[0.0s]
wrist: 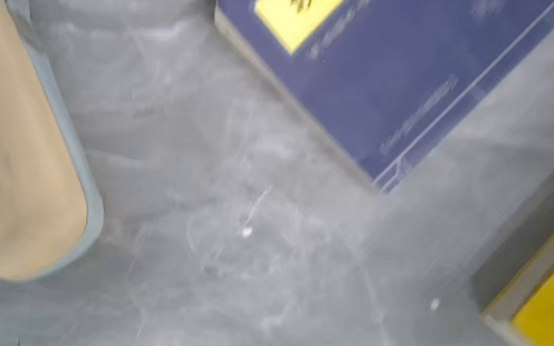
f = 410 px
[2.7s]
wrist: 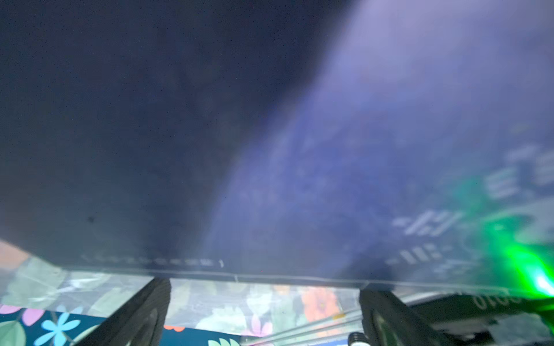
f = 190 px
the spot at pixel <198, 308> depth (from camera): 149 millimetres
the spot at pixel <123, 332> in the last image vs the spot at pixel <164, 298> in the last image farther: the spot at pixel <164, 298> in the last image
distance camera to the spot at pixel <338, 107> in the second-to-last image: 235 millimetres
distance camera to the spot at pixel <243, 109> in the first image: 247 millimetres
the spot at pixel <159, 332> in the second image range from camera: 84 millimetres
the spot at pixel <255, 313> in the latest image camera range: 154 millimetres
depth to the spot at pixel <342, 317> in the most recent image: 147 millimetres
